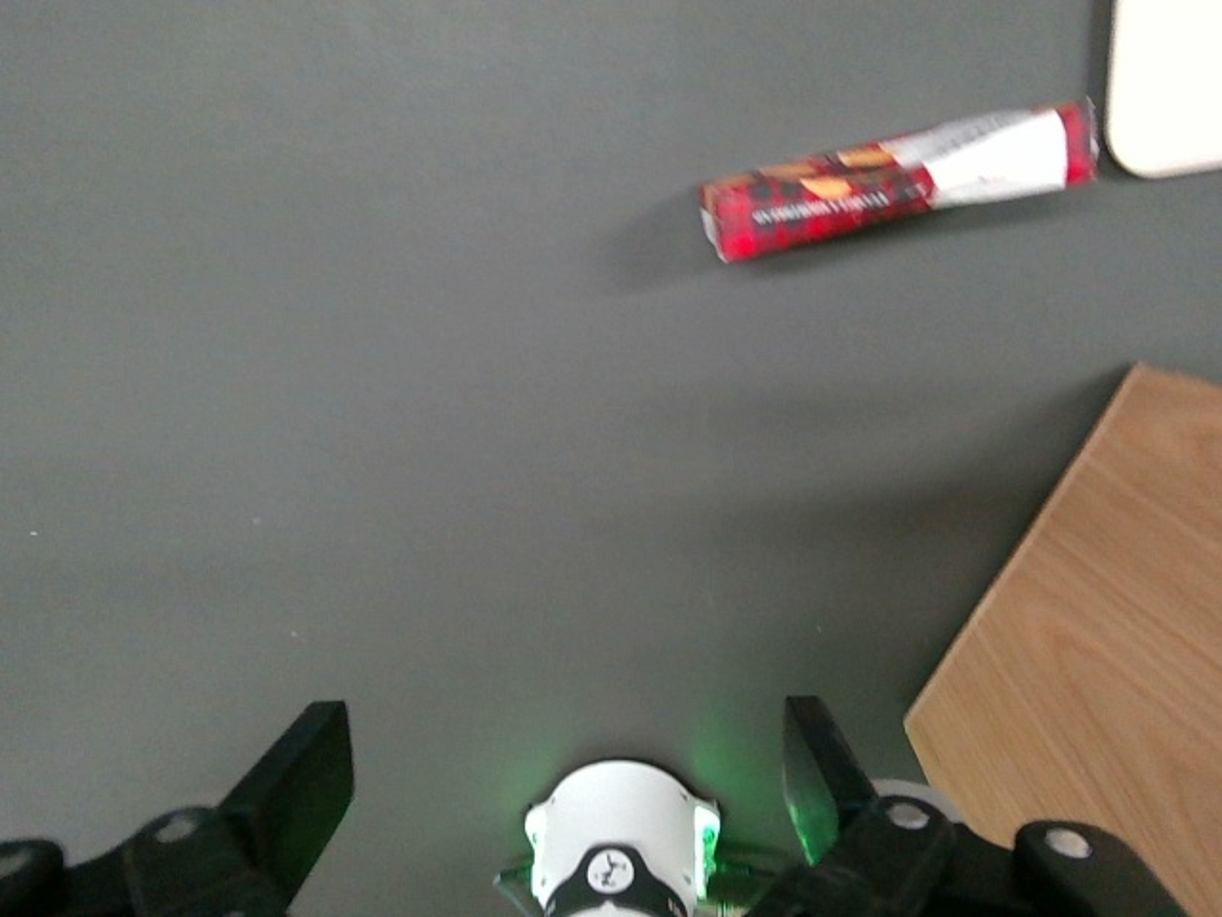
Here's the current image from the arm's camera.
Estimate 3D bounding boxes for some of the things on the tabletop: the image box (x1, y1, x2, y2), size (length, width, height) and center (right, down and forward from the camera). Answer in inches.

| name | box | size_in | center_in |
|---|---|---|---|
| red biscuit package | [701, 99, 1098, 262] | [8.4, 1.9, 4.4] | [6.4, -6.7, 17.9] |

